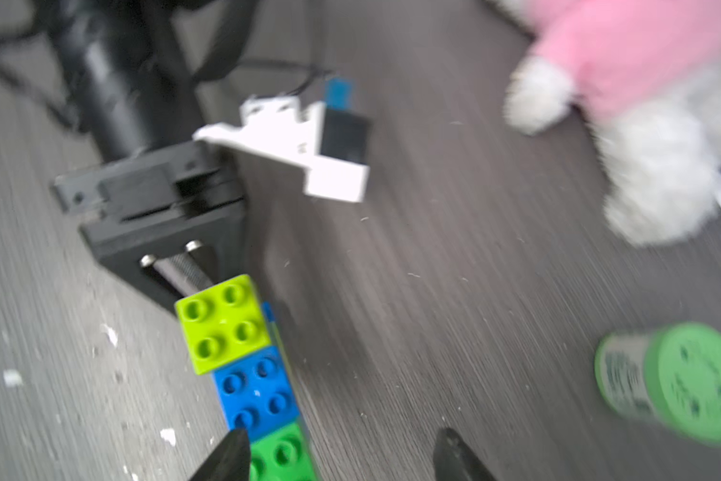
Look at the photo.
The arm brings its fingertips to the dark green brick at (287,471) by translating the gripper 1.0 inches left, 1.5 inches down and 0.6 inches forward.
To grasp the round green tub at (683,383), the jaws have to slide right.
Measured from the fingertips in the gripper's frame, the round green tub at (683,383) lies 8.4 inches right, 2.8 inches down and 3.6 inches forward.
